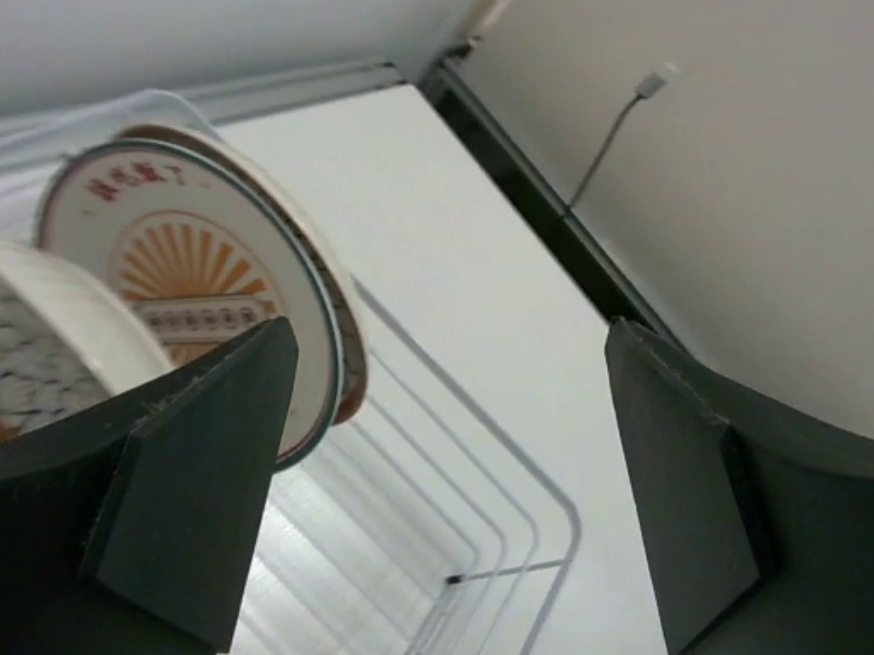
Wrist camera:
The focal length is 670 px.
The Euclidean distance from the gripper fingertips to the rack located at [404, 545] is three hundred eighty-one millimetres.
